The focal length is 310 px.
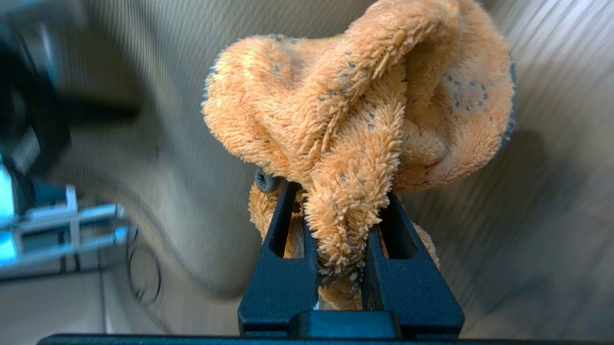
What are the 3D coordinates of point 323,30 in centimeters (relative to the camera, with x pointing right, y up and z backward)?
(0.8, 7.6, -16.4)

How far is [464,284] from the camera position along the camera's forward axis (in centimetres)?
21.4

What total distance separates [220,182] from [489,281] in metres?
0.20

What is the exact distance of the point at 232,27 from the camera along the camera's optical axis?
0.538 ft

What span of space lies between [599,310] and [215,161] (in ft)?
0.80

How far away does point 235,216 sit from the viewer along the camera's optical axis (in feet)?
0.81

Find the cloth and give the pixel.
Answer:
(355,96)

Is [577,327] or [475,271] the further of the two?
[475,271]

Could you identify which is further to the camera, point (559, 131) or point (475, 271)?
point (475, 271)

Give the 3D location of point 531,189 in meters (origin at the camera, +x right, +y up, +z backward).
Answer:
(0.129, -0.009, -0.177)

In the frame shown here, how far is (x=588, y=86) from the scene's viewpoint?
15.3 centimetres

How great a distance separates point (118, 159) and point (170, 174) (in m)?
0.06

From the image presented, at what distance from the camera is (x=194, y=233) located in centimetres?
27.9

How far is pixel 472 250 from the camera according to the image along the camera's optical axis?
0.21 metres

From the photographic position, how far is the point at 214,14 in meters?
0.16

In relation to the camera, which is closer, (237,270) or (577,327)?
(577,327)

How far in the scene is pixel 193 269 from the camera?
1.004 feet

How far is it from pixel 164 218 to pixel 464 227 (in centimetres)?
26.7
